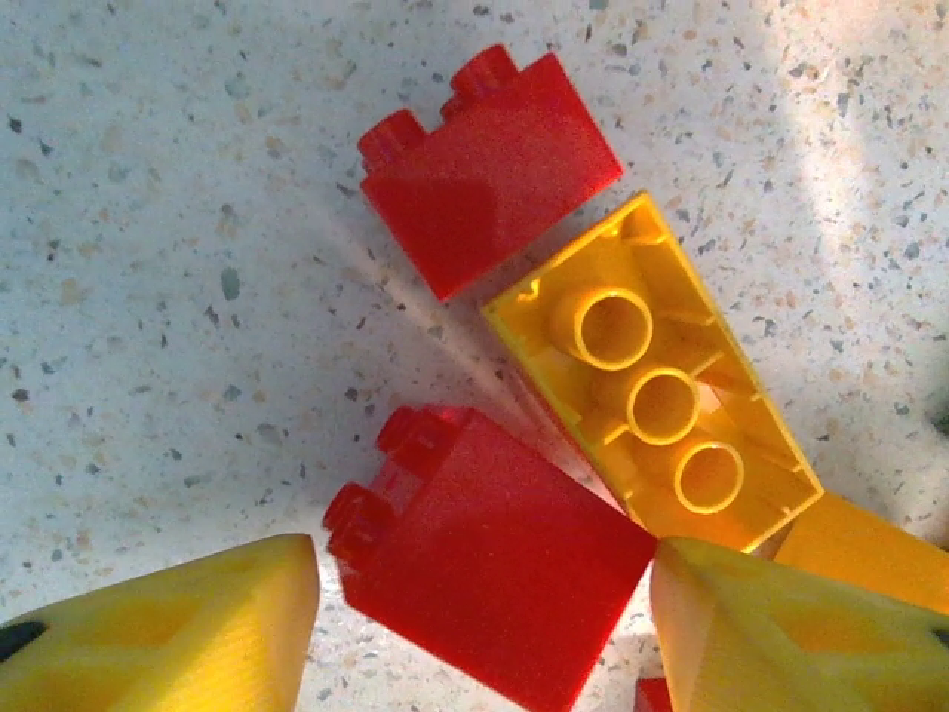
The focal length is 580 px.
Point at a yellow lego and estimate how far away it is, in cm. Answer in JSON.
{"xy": [614, 327], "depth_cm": 9.6}
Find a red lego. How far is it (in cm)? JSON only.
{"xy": [472, 548], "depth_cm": 8.4}
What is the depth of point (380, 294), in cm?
10.8
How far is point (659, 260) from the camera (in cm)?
9.3
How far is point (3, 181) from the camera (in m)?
0.095
